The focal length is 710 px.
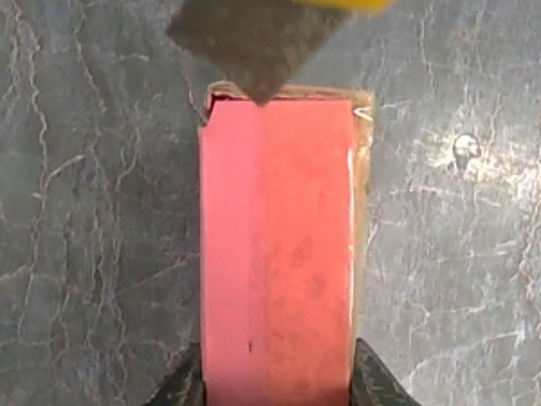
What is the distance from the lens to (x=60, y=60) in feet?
0.634

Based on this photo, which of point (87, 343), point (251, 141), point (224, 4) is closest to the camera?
point (224, 4)

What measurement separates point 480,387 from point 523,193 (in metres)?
0.057

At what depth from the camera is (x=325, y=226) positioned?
0.373ft

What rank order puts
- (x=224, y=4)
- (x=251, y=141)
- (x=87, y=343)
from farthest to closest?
(x=87, y=343) → (x=251, y=141) → (x=224, y=4)

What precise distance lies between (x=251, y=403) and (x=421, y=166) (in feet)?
0.344

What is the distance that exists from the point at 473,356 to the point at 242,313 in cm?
10.8

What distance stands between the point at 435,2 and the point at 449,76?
0.068 feet

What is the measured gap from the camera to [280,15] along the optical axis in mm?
78

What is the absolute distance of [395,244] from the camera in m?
0.198

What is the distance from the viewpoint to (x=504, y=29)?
201 mm

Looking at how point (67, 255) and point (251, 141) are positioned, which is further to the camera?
point (67, 255)

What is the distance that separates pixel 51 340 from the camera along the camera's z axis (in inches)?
7.54

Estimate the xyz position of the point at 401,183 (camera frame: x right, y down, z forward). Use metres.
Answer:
(0.037, -0.005, 0.198)

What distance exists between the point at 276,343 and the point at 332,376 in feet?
0.035

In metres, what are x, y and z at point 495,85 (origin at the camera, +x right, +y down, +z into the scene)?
(0.063, -0.033, 0.200)

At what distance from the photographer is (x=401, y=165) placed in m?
0.198

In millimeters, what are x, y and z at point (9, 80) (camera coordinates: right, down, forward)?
(-69, -32, 192)

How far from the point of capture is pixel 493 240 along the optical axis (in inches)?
7.85

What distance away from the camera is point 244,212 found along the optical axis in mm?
114

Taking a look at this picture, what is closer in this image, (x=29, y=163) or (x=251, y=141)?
(x=251, y=141)
